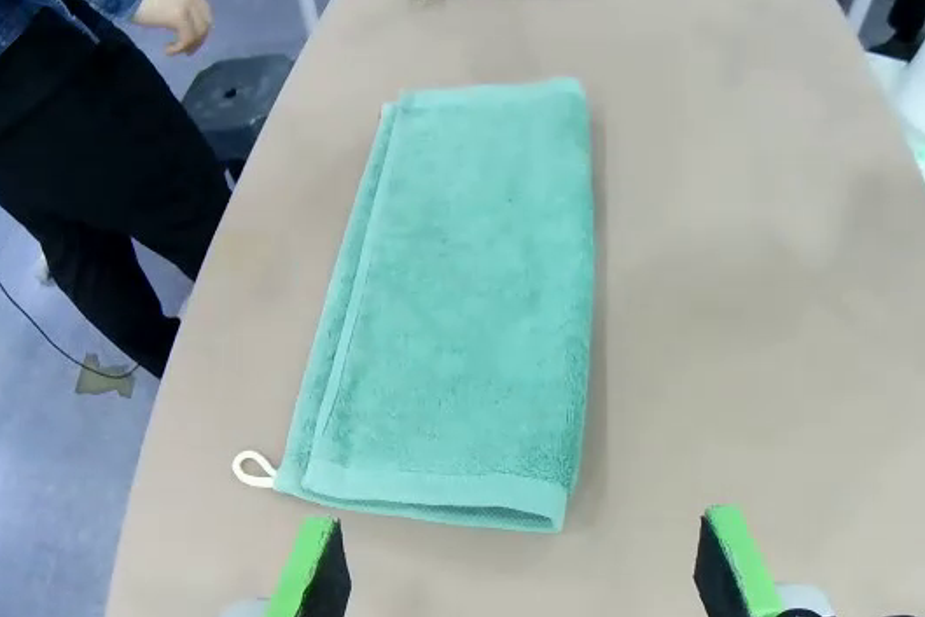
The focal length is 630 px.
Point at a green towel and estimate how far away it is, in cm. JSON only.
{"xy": [439, 411], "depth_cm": 37.2}
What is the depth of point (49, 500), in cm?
120.9
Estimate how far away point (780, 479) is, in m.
0.359
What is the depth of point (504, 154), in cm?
47.5
